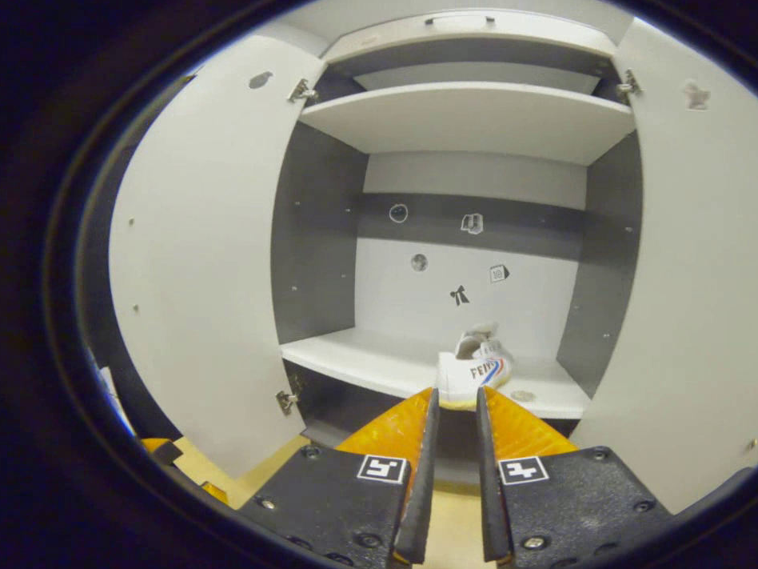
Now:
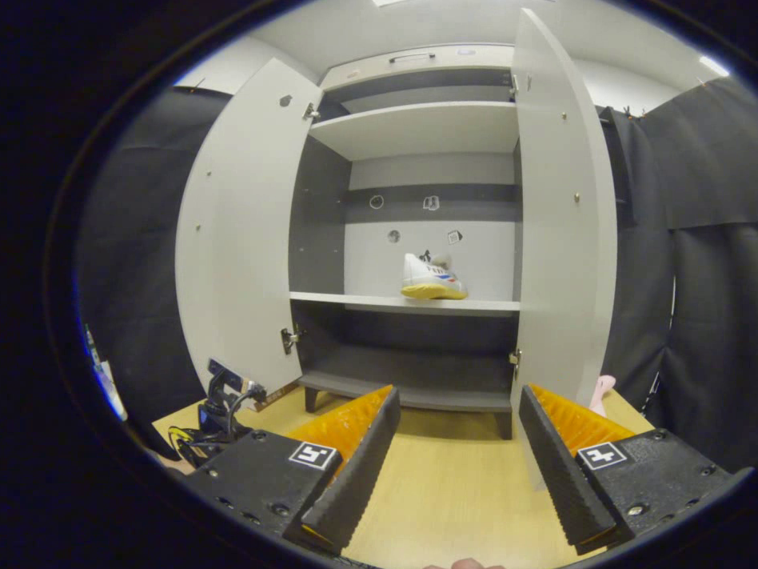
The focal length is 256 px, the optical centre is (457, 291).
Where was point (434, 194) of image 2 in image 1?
[477, 211]
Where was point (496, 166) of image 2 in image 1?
[564, 182]
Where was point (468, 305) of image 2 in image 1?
hidden
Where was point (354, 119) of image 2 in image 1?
[370, 99]
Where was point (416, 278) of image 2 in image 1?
[454, 394]
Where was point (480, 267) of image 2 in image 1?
[526, 315]
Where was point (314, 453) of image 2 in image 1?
on the gripper
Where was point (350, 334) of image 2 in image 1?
hidden
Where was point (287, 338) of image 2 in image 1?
[285, 400]
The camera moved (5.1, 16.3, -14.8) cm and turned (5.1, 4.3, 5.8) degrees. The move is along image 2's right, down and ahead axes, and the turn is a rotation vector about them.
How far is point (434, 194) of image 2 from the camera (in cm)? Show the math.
Same point in image 1: (477, 211)
Lens distortion: too large to triangulate
Depth: about 66.4 cm
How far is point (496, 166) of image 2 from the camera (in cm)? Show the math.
Same point in image 1: (564, 182)
Lens distortion: too large to triangulate
Depth: about 63.3 cm
